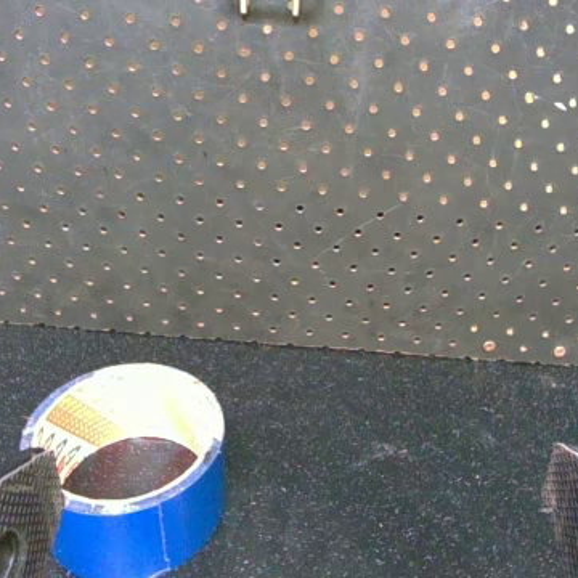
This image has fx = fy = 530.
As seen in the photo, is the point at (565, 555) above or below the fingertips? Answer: Below.
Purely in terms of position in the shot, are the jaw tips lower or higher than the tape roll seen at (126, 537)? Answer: Higher.
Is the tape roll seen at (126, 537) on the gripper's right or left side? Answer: Left.
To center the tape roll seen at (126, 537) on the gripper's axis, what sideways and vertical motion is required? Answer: Left 7.3 centimeters / down 11.2 centimeters.
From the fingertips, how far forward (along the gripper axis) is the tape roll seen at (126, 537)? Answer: 6.5 centimeters.
